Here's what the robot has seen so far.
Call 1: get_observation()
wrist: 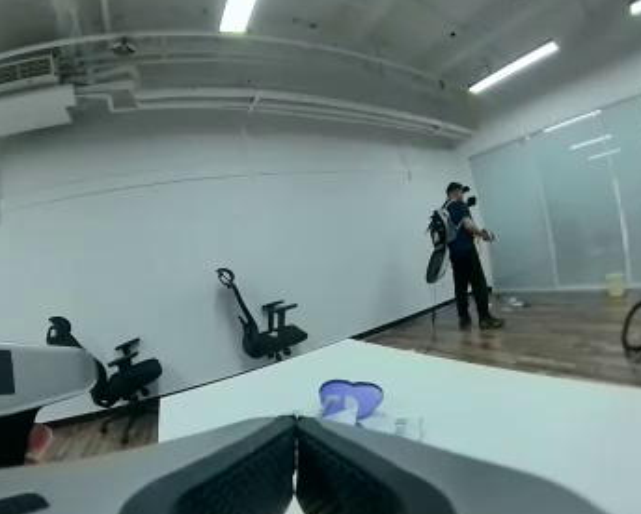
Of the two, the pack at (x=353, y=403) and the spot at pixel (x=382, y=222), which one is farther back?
the spot at pixel (x=382, y=222)

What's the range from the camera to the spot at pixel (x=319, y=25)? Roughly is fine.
2.8 meters

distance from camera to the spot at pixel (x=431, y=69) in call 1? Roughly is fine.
3.6 meters

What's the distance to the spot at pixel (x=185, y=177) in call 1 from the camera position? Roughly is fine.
2.6 meters

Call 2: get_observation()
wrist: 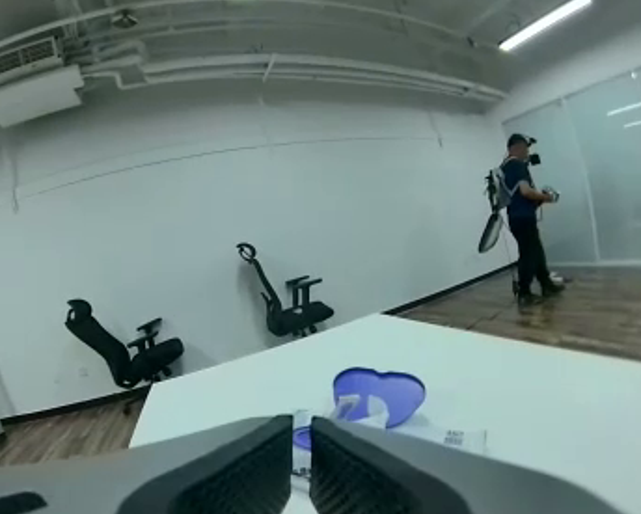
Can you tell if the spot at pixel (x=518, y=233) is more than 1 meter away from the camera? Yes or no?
yes

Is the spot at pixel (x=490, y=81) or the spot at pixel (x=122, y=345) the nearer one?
the spot at pixel (x=122, y=345)

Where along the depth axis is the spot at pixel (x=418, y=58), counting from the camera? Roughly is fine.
3.4 meters

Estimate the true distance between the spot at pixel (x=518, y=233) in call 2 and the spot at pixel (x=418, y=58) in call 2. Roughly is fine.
2.7 meters

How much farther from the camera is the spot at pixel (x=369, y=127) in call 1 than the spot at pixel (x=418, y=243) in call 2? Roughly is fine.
0.5 meters

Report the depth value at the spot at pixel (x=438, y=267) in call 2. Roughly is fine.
3.5 meters

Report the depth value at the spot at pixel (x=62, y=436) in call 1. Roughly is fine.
1.5 meters

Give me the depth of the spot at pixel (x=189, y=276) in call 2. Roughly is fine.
2.4 meters

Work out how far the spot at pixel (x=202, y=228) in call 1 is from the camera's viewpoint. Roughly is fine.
2.6 meters

